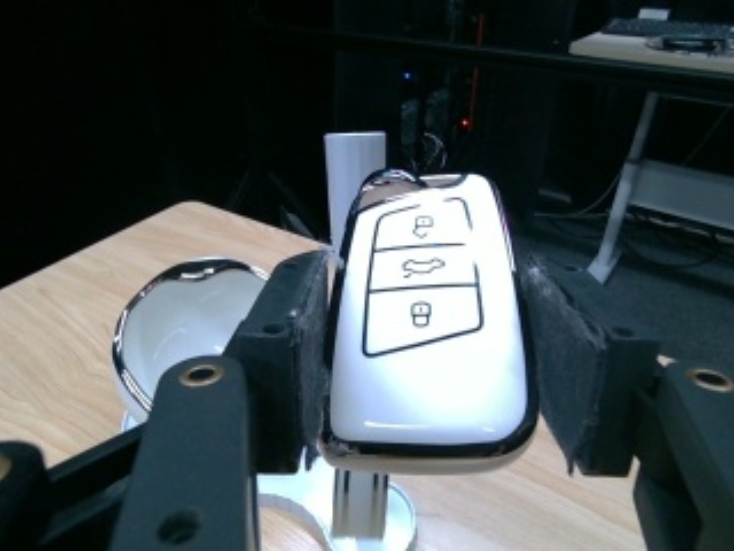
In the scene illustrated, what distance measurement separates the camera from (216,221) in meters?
0.667

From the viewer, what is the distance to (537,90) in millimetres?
1550

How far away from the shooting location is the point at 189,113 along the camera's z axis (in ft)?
5.070

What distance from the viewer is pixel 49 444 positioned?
1.265 ft

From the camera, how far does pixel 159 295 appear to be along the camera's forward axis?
13.83 inches

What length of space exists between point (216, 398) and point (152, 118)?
1581 millimetres

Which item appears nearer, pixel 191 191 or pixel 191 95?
pixel 191 95

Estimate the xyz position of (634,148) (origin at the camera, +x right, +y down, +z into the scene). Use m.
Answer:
(0.760, -0.362, 1.383)

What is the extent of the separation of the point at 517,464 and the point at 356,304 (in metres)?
0.303

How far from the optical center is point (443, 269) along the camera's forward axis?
0.339 feet

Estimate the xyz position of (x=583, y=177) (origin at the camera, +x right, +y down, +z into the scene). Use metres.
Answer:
(0.848, -0.382, 1.916)

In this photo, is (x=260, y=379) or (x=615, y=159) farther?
(x=615, y=159)

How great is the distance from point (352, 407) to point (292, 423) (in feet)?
0.044

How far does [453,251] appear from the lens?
109mm

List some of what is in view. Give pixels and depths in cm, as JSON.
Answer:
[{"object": "white car key fob", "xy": [430, 327], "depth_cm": 9.4}]

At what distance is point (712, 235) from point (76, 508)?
2.146m

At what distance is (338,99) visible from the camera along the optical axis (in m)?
1.454

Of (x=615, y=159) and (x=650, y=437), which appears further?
(x=615, y=159)
